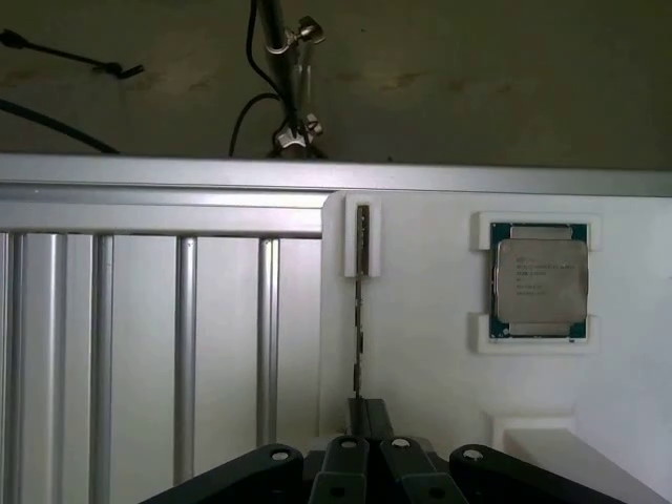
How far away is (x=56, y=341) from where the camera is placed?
0.195 meters

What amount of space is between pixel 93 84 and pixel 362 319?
1151mm

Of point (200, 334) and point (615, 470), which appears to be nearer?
point (615, 470)

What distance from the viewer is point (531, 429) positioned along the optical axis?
189 millimetres

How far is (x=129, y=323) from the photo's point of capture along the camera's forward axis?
19.7 cm

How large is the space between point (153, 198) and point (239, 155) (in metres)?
0.886

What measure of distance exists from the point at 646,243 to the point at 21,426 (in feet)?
1.027

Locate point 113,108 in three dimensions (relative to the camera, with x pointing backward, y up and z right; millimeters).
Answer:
(-1039, 376, -562)

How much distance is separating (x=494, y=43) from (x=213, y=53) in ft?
2.423

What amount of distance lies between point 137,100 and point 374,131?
2.001 feet

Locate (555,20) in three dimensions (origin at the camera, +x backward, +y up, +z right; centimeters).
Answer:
(-110.5, 64.0, 59.7)

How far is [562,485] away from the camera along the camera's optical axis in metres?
0.087

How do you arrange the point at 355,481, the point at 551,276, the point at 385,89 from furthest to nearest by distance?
the point at 385,89
the point at 551,276
the point at 355,481

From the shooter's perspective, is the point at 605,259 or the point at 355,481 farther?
the point at 605,259

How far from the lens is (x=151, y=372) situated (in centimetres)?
19.7

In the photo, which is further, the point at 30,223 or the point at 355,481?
the point at 30,223

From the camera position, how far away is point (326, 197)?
20.1cm

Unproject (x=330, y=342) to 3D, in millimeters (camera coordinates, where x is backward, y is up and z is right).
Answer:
(-195, -40, -2)

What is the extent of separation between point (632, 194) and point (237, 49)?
1069 mm

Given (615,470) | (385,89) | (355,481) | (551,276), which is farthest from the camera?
(385,89)

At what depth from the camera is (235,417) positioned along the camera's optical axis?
199 mm

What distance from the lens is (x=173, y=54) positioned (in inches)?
41.39

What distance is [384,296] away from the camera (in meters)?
0.194
